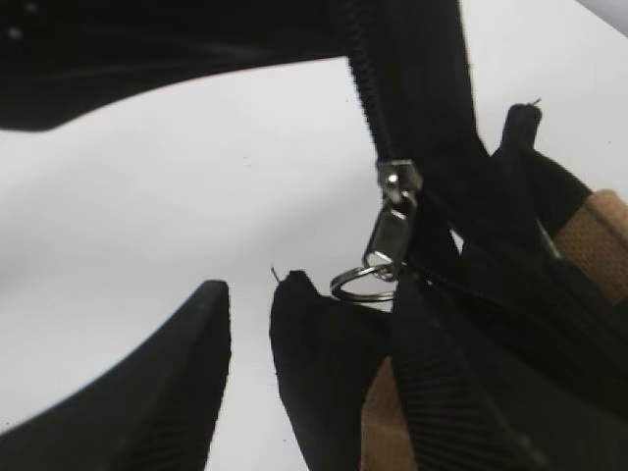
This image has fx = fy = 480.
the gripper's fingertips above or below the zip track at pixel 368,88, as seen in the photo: Below.
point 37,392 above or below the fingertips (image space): Below.
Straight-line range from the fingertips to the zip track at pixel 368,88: 2 in.
